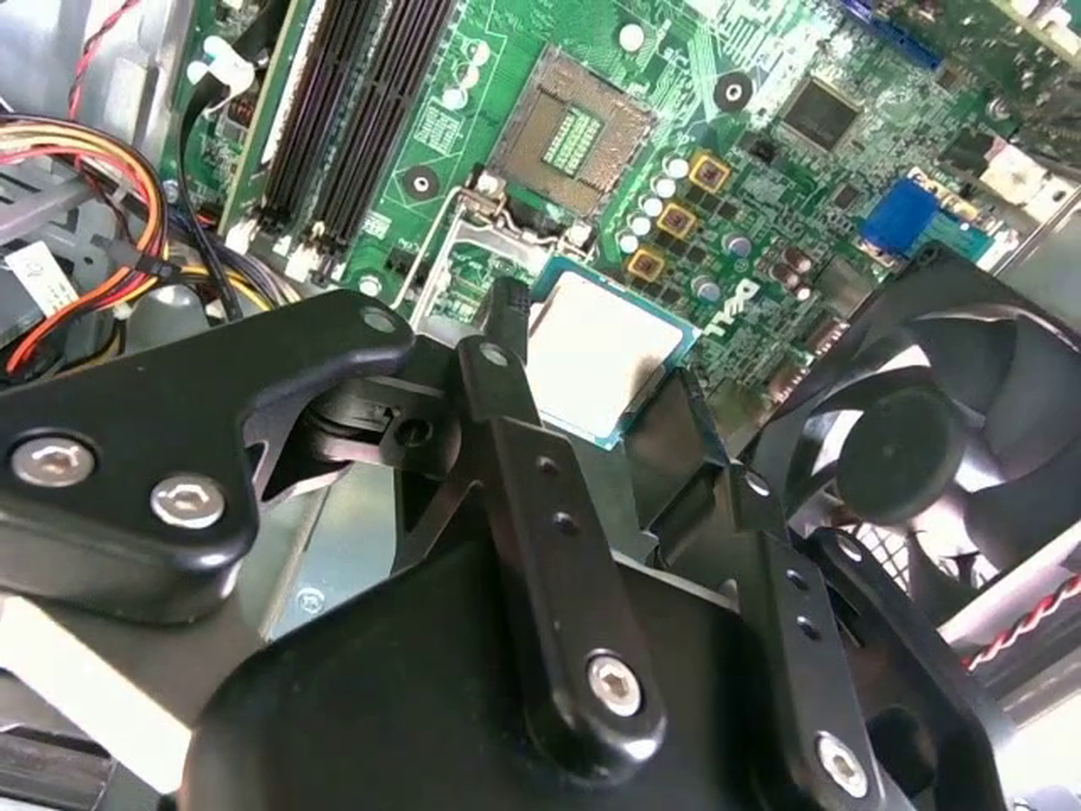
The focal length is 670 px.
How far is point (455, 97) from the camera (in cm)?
21.2
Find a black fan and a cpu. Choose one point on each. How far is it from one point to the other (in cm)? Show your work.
Black fan: at (928, 424), depth: about 16.2 cm
Cpu: at (595, 348), depth: about 14.8 cm
Offset across the image: about 8.4 cm
Depth offset = 16.2 - 14.8 = 1.4 cm
Straight-line distance = sqrt(offset across the image^2 + depth offset^2) = sqrt(8.4^2 + 1.4^2) = 8.5 cm
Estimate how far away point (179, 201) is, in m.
0.227
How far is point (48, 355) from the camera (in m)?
0.231
